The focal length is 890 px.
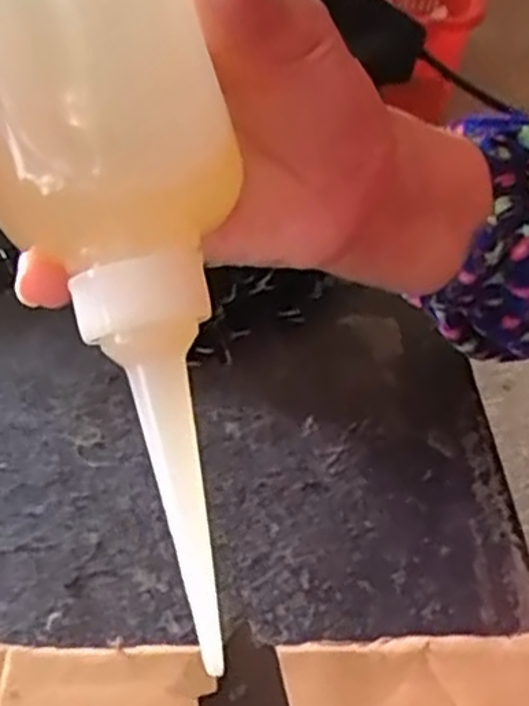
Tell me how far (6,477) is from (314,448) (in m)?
0.121

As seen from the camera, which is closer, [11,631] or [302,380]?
[11,631]

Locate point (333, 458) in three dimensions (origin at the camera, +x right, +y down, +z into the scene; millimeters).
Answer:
(27, 42, 357)

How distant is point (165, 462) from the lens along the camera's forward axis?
0.619 ft

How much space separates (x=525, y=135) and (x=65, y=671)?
9.38 inches

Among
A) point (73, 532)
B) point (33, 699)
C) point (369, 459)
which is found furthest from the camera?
point (369, 459)

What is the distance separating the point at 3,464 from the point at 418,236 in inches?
7.10

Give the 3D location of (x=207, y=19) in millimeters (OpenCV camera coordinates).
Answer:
(-12, -68, 177)

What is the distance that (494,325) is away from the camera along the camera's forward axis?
0.333 meters

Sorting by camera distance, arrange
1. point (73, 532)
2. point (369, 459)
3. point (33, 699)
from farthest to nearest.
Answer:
point (369, 459)
point (73, 532)
point (33, 699)

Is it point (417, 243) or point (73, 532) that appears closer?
point (417, 243)

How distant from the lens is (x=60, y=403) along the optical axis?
364 mm

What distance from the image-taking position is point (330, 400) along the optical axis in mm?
377

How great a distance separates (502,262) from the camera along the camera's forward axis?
304 millimetres

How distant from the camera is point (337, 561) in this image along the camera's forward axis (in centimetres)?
32.7

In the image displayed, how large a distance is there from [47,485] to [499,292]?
7.17 inches

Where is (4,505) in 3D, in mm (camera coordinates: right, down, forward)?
(-97, 56, 331)

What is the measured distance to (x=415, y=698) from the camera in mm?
288

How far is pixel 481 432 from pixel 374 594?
3.68 inches

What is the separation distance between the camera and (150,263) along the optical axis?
17.5 cm

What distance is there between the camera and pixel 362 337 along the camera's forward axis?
0.410m

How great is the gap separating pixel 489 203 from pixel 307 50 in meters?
0.110

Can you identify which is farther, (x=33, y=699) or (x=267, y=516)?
(x=267, y=516)
